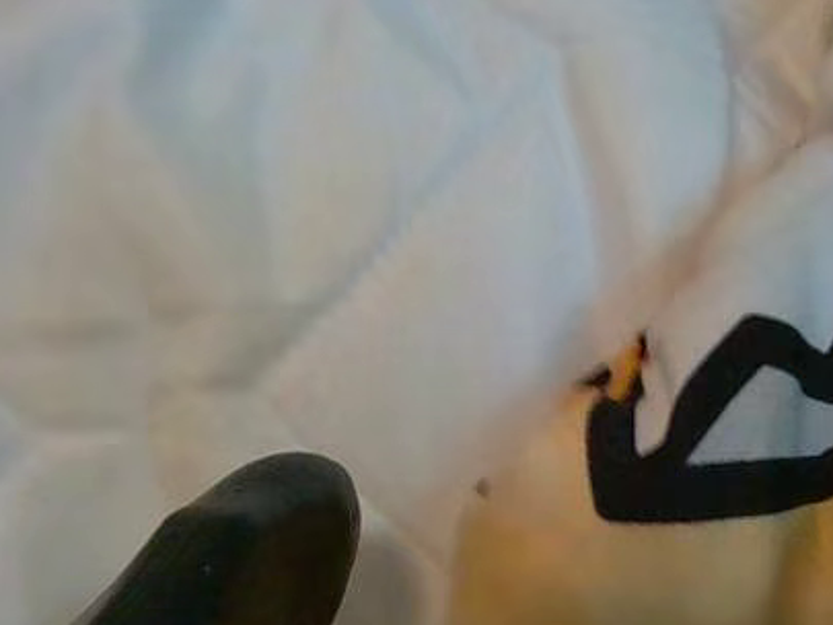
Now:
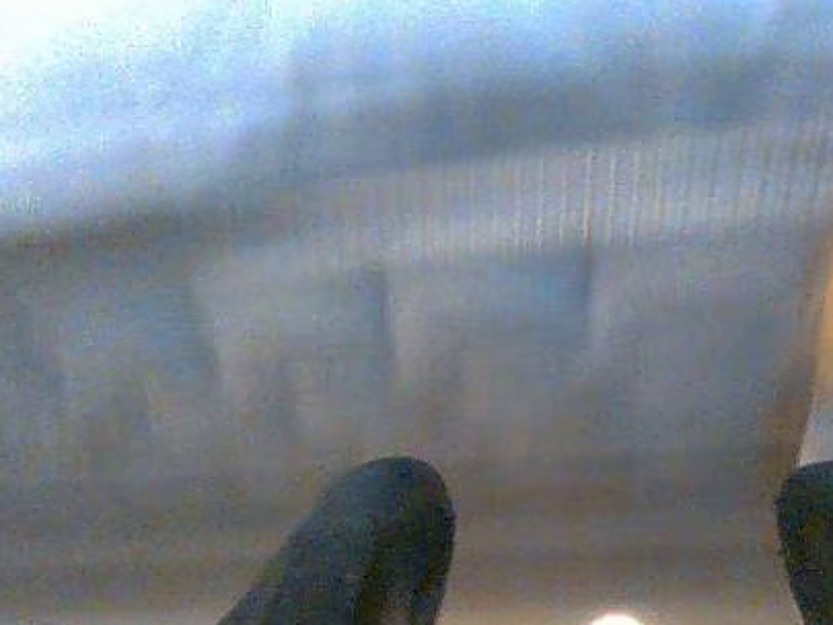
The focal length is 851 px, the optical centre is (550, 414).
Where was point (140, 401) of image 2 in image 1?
out of view
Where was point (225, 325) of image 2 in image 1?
out of view
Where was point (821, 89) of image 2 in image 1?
out of view
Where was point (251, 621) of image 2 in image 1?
on the gripper
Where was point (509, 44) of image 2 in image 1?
out of view
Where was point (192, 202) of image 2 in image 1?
out of view
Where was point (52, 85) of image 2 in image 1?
out of view
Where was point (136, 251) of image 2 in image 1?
out of view
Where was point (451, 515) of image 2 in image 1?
on the gripper
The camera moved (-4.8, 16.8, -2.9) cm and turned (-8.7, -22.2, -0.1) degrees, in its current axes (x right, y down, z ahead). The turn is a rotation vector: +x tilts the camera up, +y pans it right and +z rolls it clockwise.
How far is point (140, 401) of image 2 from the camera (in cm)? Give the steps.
Same point in image 1: out of view, so can't triangulate
Depth by eye ≈ 34.3 cm
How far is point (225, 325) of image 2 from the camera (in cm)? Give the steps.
Same point in image 1: out of view, so can't triangulate
Depth by eye ≈ 28.7 cm
